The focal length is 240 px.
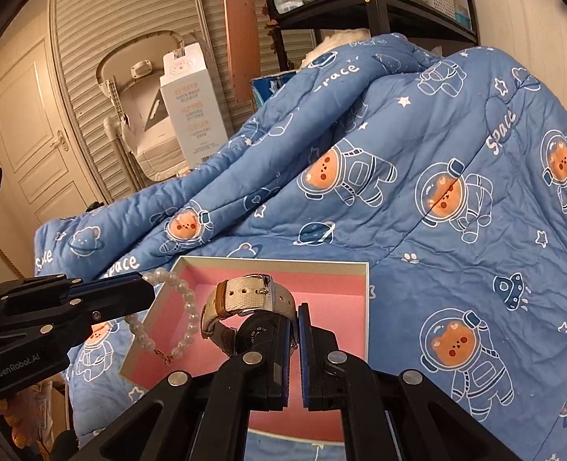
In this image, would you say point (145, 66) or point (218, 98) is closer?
point (218, 98)

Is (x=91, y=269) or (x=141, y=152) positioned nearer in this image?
(x=91, y=269)

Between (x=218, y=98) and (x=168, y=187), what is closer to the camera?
(x=168, y=187)

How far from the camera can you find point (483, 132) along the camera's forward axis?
18.3 cm

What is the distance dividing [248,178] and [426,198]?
0.21m

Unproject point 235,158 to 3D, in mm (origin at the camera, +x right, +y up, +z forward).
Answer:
(-76, 113, 362)

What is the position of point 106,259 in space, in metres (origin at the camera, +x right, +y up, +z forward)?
(-0.256, -0.036, 0.279)

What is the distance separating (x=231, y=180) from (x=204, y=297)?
148 mm

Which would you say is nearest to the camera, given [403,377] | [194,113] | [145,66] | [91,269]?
[403,377]

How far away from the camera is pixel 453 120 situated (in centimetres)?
19.2

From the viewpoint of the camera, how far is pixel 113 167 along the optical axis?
3.538ft

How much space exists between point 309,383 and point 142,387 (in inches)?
7.10

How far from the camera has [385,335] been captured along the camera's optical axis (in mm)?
188

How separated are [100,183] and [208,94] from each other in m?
1.13

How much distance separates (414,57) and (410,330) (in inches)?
18.72

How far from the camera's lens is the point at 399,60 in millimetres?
296

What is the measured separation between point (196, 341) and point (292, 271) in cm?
12.3

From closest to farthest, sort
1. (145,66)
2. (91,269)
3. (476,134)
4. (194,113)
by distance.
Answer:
1. (476,134)
2. (91,269)
3. (194,113)
4. (145,66)

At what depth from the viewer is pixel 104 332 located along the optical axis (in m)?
0.22

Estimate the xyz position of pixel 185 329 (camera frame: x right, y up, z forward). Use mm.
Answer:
(-107, -105, 230)

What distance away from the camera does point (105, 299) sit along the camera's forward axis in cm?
9.6

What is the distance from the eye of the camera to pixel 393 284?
227 mm

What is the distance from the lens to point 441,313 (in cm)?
18.6
